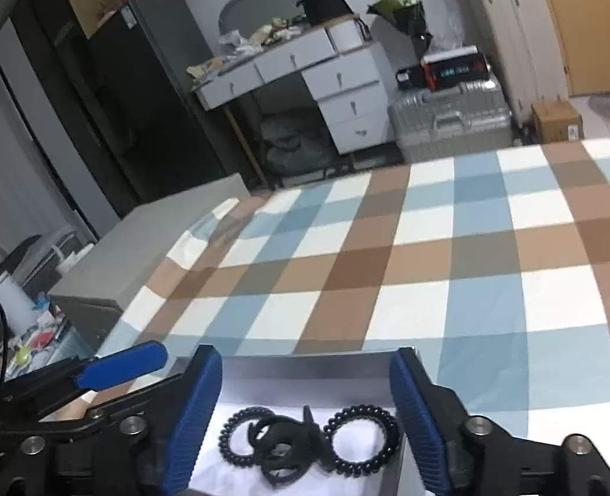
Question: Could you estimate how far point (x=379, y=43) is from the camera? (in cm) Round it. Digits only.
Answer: 159

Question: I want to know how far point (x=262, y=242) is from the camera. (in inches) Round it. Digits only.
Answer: 20

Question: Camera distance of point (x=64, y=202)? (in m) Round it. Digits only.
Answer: 2.78

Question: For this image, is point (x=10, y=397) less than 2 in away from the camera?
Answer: No.

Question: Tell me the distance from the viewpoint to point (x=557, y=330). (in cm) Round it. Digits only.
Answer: 20

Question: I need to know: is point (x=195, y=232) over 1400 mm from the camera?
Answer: No.

